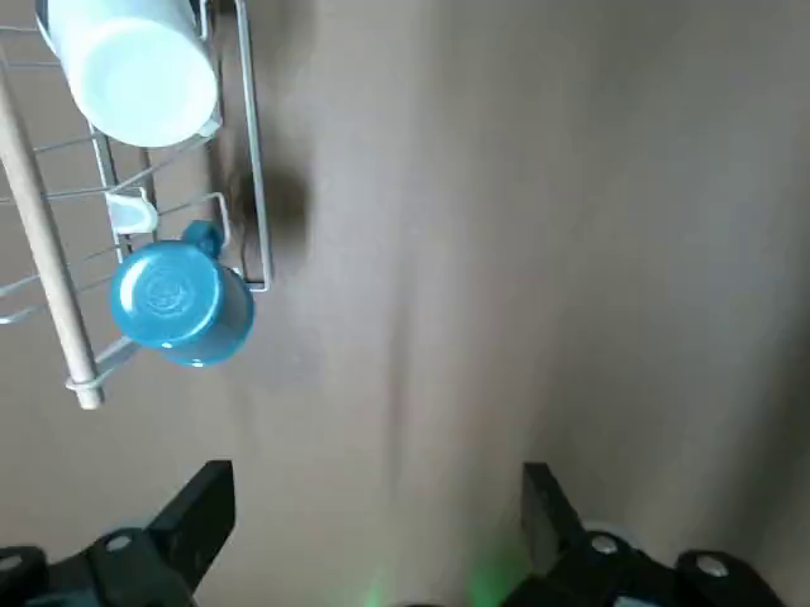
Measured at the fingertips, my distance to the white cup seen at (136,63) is 21.0 cm.
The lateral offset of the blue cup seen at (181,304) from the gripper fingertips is 12.5 cm to the left.
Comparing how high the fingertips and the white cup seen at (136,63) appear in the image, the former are lower.
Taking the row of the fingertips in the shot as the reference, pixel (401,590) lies below it.
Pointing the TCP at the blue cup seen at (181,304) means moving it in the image up.
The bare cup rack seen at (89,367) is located 22.1 cm from the end effector's fingertips.
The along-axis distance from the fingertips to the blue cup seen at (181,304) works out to 13.1 cm.
